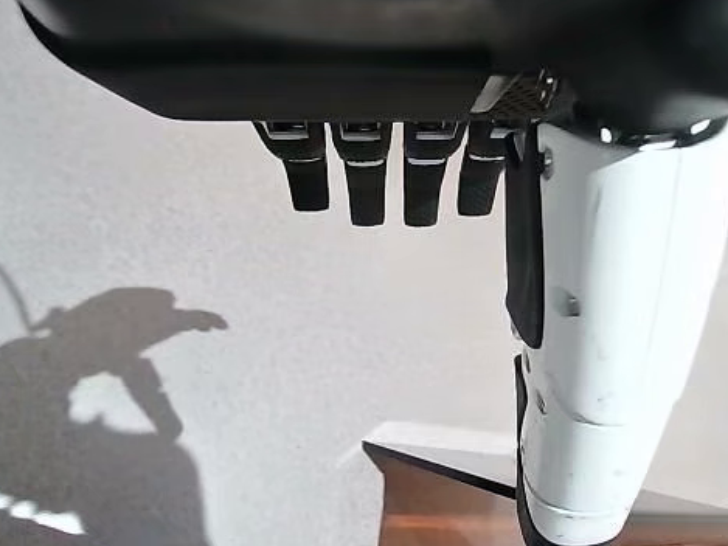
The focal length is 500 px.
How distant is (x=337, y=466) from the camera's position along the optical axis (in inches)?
26.24

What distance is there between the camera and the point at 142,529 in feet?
1.76

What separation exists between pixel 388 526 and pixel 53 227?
0.55 metres

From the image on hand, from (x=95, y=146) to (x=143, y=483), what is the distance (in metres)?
0.39

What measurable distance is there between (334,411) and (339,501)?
109 mm

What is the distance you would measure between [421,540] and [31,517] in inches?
17.89

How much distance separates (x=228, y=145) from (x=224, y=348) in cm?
29.4

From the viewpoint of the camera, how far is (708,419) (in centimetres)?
117.7

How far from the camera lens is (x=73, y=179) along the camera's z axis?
23.78 inches

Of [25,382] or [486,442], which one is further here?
[486,442]

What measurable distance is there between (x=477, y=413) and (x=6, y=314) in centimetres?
64.0

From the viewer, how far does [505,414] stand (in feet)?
2.80

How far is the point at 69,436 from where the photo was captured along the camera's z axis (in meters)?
0.53

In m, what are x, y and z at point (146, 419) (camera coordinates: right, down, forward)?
(-0.232, 0.157, 0.568)

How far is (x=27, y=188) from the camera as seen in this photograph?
57.5 cm

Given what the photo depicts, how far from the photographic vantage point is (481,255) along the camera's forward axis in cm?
95.1

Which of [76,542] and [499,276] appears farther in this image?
[499,276]

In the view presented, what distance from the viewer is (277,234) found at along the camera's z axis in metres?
0.73

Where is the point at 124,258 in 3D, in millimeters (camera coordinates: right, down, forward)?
(-275, -18, 607)

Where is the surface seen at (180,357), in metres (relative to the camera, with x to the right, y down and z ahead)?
(-0.210, 0.097, 0.605)

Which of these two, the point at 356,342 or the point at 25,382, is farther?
the point at 356,342
